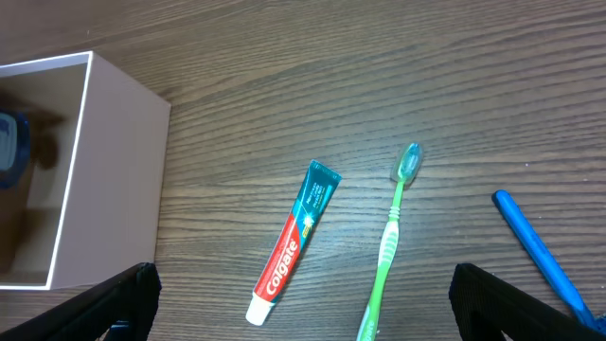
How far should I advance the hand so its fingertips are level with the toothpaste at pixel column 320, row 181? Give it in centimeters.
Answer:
17.0 centimetres.
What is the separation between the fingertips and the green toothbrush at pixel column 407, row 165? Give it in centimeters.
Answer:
18.3 centimetres.
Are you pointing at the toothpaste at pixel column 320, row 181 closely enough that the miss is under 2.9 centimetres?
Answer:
No.
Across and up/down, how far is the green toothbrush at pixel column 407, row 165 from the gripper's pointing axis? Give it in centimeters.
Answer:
8.7 centimetres to the right, 3.0 centimetres down.
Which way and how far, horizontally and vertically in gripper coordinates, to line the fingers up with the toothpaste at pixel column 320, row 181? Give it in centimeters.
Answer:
1.7 centimetres to the right, 5.1 centimetres down.
